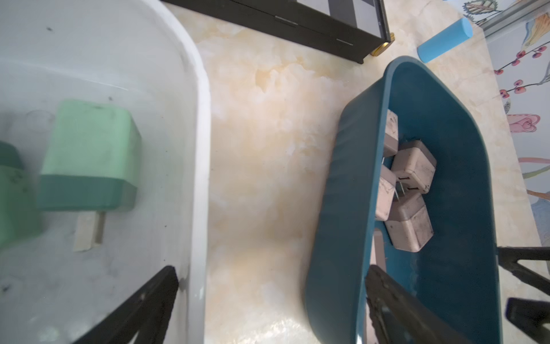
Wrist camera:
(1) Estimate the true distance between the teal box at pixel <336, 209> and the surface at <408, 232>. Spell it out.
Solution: Ten centimetres.
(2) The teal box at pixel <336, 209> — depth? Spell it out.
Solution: Fifteen centimetres.
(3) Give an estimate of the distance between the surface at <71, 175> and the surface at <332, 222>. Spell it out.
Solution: Fifteen centimetres.
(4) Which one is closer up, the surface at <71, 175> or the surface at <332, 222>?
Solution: The surface at <71, 175>.
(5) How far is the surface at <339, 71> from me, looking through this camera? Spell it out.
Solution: Twenty-two centimetres.
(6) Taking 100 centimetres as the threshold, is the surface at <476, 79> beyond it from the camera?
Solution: Nope.
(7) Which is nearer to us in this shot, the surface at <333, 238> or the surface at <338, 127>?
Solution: The surface at <333, 238>.
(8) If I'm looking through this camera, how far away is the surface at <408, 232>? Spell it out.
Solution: Nineteen centimetres.
